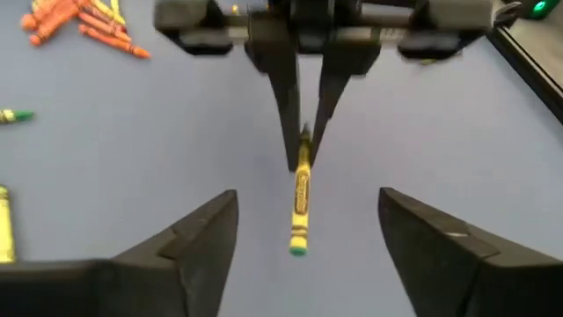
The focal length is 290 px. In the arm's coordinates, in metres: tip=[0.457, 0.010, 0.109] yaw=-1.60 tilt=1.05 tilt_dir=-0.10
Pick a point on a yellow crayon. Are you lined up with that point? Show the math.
Yellow crayon: at (300, 216)
Spot straight below the gripper: (291, 250)
Gap right in the image ≈ 0.004 m
Gap up in the image ≈ 0.018 m
Image right, in the arm's axes = (cos(yaw), sin(yaw)) = (cos(-1.60), sin(-1.60)) = (-0.029, -1.000)
Image up, in the arm's axes = (-sin(yaw), cos(yaw)) = (1.000, -0.029)
Move = gap right * image right + gap up * image up = 0.004 * (-0.029, -1.000) + 0.018 * (1.000, -0.029) = (0.018, -0.005) m
New position = tip + move = (0.457, 0.010) + (0.018, -0.005) = (0.475, 0.005) m
Distance to move = sqrt(0.018^2 + (-0.005)^2) = 0.019 m
Lined up (within 0.02 m)? 0.019 < 0.02, so yes
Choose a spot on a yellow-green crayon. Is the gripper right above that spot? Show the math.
Yellow-green crayon: at (24, 115)
Spot straight below the gripper: (291, 250)
Gap right in the image ≈ -0.226 m
Gap up in the image ≈ 0.129 m
Image right, in the arm's axes = (cos(yaw), sin(yaw)) = (cos(-1.60), sin(-1.60)) = (-0.029, -1.000)
Image up, in the arm's axes = (-sin(yaw), cos(yaw)) = (1.000, -0.029)
Move = gap right * image right + gap up * image up = -0.226 * (-0.029, -1.000) + 0.129 * (1.000, -0.029) = (0.136, 0.222) m
New position = tip + move = (0.457, 0.010) + (0.136, 0.222) = (0.593, 0.232) m
Distance to move = sqrt(0.136^2 + 0.222^2) = 0.260 m
Lined up (within 0.02 m)? 0.260 >= 0.02, so no
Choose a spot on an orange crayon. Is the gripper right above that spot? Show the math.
Orange crayon: at (89, 31)
Spot straight below the gripper: (291, 250)
Gap right in the image ≈ -0.223 m
Gap up in the image ≈ 0.262 m
Image right, in the arm's axes = (cos(yaw), sin(yaw)) = (cos(-1.60), sin(-1.60)) = (-0.029, -1.000)
Image up, in the arm's axes = (-sin(yaw), cos(yaw)) = (1.000, -0.029)
Move = gap right * image right + gap up * image up = -0.223 * (-0.029, -1.000) + 0.262 * (1.000, -0.029) = (0.268, 0.215) m
New position = tip + move = (0.457, 0.010) + (0.268, 0.215) = (0.725, 0.225) m
Distance to move = sqrt(0.268^2 + 0.215^2) = 0.344 m
Lined up (within 0.02 m)? 0.344 >= 0.02, so no
